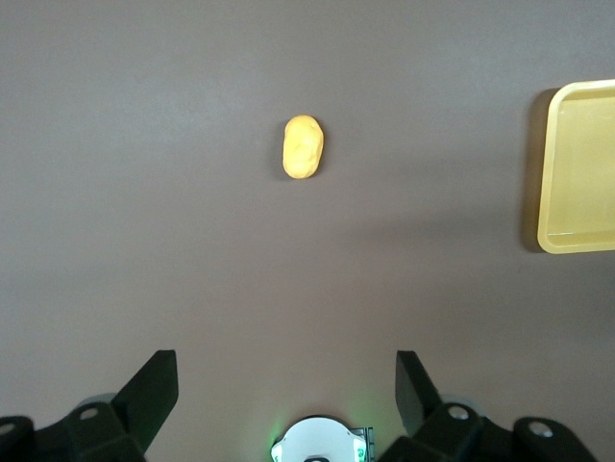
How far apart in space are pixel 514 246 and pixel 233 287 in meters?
0.48

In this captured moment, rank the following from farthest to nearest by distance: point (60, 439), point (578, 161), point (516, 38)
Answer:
point (578, 161), point (516, 38), point (60, 439)

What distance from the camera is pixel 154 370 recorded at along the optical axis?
0.13m

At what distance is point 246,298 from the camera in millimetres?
641

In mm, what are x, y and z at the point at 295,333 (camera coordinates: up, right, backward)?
(-173, -26, -657)

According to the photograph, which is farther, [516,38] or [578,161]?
[578,161]

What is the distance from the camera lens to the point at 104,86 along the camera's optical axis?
1.818ft

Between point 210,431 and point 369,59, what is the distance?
0.71 metres

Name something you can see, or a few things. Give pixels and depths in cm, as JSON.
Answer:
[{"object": "tray", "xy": [579, 168], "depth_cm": 58.4}, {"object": "potato", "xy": [303, 148], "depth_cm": 52.1}]

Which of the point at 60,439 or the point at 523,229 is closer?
the point at 60,439

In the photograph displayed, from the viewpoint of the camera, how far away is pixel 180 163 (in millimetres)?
583

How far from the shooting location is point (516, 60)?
546 millimetres

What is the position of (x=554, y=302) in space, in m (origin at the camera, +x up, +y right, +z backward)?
(-0.117, 0.424, -0.640)

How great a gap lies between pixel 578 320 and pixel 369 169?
45.8 centimetres

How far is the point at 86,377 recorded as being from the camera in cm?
68.3

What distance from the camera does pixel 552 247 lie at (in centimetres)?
59.9

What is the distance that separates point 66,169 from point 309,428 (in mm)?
620

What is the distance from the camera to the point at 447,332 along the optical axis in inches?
25.80
